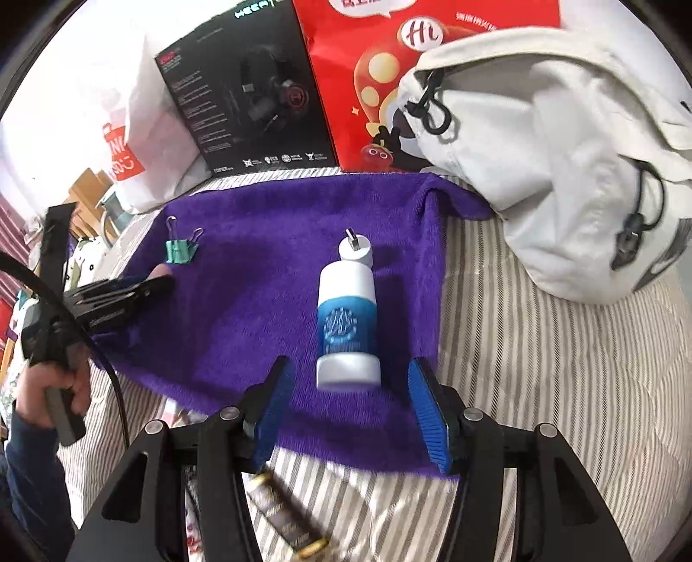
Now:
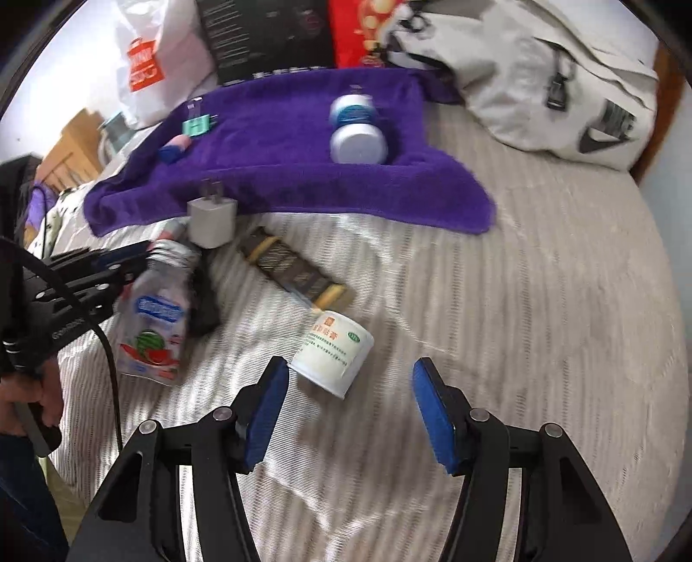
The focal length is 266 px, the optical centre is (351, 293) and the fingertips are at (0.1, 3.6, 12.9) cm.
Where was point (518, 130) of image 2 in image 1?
[567, 284]
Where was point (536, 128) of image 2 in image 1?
[590, 286]
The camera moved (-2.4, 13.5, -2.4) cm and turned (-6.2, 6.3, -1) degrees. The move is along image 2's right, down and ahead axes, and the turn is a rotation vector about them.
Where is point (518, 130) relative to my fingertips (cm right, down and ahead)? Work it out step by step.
In image 1: (567, 284)
Lens distortion: too large to triangulate
Depth ~ 17.9 cm
Right of the camera ~ 15.8 cm
Down from the camera ~ -15.5 cm
Offset = (right, down, depth) - fingertips = (15.8, -15.5, 17.9) - (0.1, 3.6, 12.9) = (15.7, -19.1, 5.0) cm
Between the fingers? no
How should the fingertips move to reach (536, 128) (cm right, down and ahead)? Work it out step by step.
In image 1: (590, 286)
Lens distortion: too large to triangulate
Depth ~ 16.4 cm
Right of the camera ~ 17.0 cm
Down from the camera ~ -15.2 cm
Offset = (right, down, depth) - fingertips = (17.0, -15.2, 16.4) - (0.1, 3.6, 12.9) = (16.9, -18.8, 3.5) cm
Between the fingers? no
